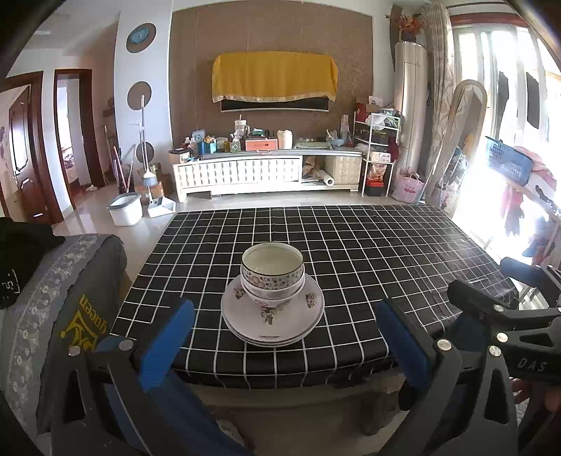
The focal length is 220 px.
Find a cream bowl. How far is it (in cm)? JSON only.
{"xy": [269, 265], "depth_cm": 34.2}
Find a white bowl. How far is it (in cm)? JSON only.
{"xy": [263, 293], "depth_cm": 31.8}
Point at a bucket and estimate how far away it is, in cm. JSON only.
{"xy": [125, 209], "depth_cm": 134.1}
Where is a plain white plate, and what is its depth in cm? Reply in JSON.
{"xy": [279, 327], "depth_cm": 33.5}
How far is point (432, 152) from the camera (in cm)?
168.8
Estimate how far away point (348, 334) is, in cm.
34.3
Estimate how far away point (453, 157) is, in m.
1.862
